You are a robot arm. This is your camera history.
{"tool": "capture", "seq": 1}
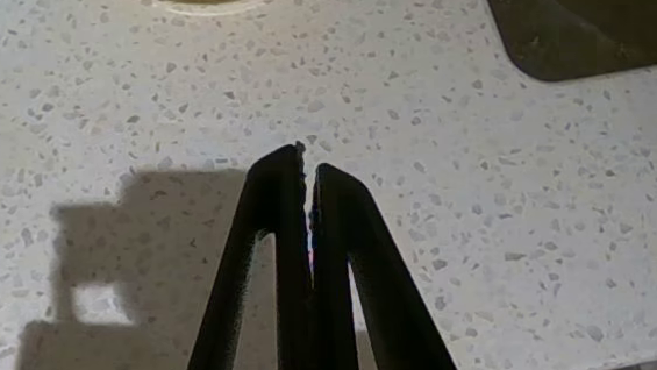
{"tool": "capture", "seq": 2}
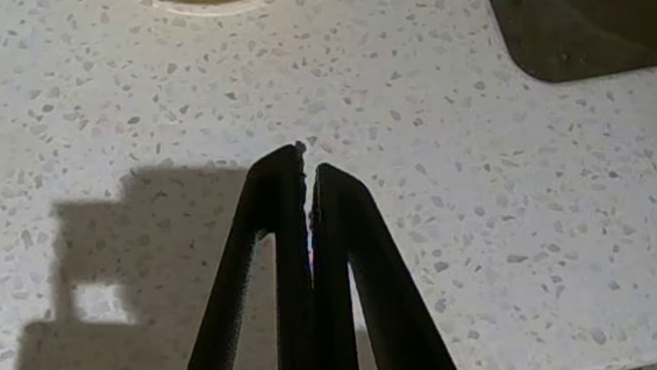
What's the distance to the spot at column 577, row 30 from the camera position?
about 29.8 centimeters

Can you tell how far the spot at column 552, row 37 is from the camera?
about 29.6 centimeters

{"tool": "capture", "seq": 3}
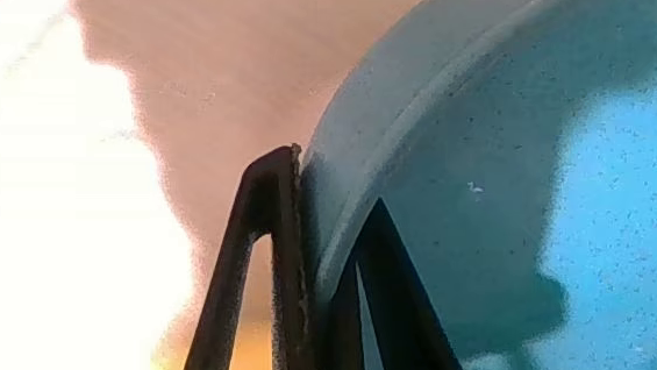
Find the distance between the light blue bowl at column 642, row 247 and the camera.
about 18.3 centimeters

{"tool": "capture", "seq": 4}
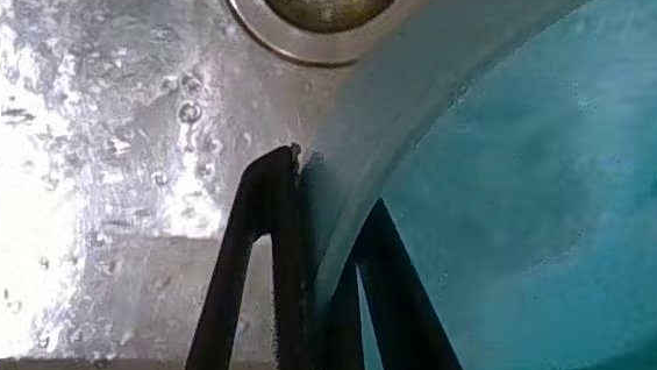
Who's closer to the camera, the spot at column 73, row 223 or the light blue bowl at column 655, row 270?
the light blue bowl at column 655, row 270

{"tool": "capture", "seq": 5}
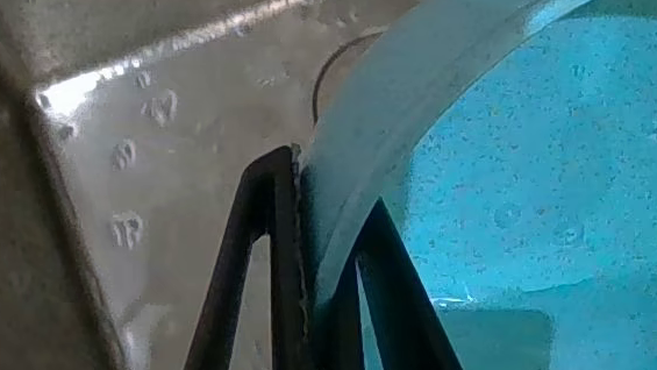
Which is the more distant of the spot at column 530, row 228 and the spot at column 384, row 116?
the spot at column 530, row 228

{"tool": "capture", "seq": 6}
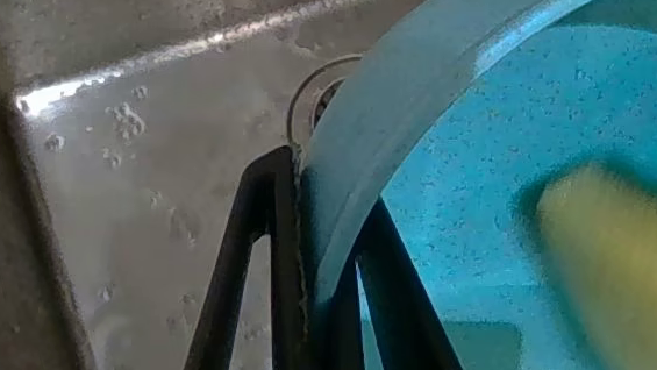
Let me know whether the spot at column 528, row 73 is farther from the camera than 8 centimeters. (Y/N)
Y

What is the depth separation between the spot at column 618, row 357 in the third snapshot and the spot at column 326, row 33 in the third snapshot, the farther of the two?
about 20.7 centimeters

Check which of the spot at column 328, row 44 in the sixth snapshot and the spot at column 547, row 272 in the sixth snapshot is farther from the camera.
the spot at column 328, row 44 in the sixth snapshot

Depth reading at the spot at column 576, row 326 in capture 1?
about 25.5 centimeters

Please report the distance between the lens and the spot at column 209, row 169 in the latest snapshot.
about 49.3 centimeters

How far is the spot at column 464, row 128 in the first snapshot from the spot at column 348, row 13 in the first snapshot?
about 6.1 centimeters

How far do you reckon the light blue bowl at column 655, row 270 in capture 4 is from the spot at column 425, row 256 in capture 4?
about 5.4 centimeters

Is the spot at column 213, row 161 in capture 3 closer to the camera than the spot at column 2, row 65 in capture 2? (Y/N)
N

